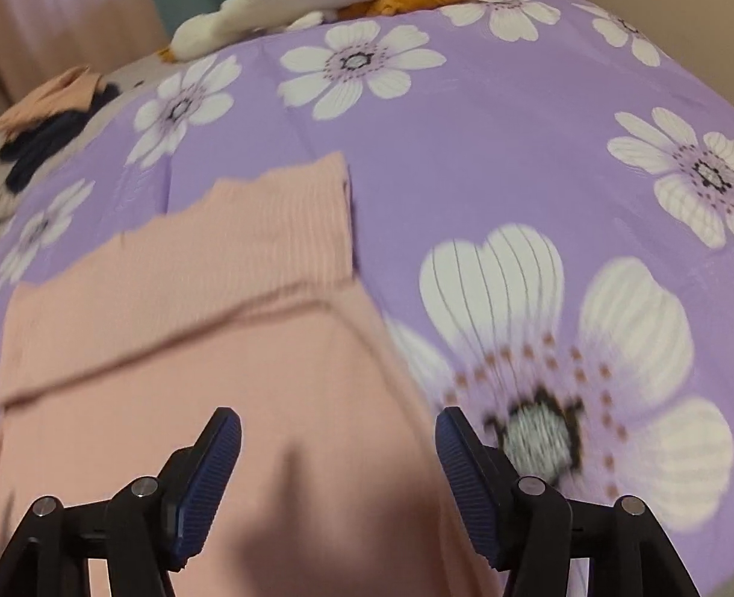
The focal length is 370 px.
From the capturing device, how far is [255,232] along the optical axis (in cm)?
26.2

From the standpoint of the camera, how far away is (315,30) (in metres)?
0.498

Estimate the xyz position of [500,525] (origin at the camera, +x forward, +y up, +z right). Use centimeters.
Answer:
(6.4, -4.6, 2.9)

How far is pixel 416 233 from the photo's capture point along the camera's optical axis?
236 mm

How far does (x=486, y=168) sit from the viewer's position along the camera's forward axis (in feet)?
0.880

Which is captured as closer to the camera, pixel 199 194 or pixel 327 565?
pixel 327 565

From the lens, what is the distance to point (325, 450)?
0.152 meters

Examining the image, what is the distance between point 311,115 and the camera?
15.46 inches

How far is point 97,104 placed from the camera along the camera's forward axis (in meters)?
0.570

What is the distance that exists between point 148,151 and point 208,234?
0.339 meters

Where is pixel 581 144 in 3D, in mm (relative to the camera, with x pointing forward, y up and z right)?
(273, 139, 194)

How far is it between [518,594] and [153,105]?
73.0cm

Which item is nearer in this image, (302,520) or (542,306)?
(302,520)

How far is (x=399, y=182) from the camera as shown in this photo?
277 mm

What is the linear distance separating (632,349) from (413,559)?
14.5 centimetres

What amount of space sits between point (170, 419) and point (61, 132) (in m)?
0.764

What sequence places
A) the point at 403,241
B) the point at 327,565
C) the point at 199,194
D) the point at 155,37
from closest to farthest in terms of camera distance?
the point at 327,565
the point at 403,241
the point at 199,194
the point at 155,37

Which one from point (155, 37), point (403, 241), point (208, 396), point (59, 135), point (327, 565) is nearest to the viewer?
point (327, 565)

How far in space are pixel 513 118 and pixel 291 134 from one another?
233mm

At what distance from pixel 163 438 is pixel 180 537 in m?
0.134

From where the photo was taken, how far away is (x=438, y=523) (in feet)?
0.407

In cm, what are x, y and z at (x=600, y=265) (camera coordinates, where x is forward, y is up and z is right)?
(19.1, 2.2, 14.0)

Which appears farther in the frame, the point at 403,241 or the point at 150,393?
the point at 403,241
